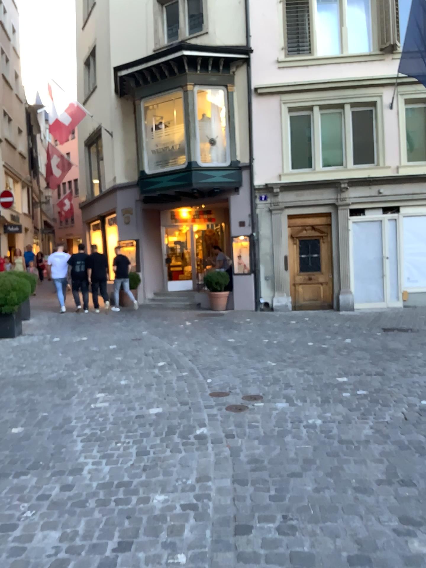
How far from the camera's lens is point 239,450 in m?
3.12

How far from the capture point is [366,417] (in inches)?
144

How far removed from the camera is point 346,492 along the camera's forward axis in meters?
2.49

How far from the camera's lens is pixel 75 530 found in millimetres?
2232

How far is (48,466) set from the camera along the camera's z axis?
2967 mm

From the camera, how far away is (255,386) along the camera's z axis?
467cm

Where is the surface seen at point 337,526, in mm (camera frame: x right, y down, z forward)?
(574, 1138, 2193)

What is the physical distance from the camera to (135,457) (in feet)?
10.1

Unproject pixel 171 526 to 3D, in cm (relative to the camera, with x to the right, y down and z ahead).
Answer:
(-19, 117, 226)

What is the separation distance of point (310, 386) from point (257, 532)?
2.53 meters

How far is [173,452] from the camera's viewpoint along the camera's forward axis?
312cm

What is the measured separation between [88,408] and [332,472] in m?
2.24

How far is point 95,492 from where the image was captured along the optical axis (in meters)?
2.60

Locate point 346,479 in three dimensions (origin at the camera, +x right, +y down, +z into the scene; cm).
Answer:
(74, 112, 264)
